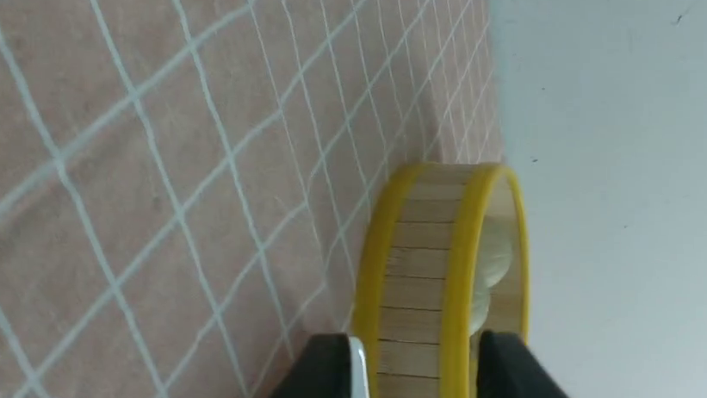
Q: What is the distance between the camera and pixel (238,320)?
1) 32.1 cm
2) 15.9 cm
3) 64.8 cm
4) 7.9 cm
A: 1) 32.1 cm
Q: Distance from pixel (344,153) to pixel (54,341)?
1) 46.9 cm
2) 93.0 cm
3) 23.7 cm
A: 3) 23.7 cm
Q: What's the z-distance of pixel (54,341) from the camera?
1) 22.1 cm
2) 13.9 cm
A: 1) 22.1 cm
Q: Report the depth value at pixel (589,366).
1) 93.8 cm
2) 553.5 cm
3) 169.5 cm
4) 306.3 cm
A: 1) 93.8 cm
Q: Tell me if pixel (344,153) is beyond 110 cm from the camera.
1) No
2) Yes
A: 1) No
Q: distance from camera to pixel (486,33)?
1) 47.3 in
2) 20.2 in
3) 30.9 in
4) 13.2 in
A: 3) 30.9 in
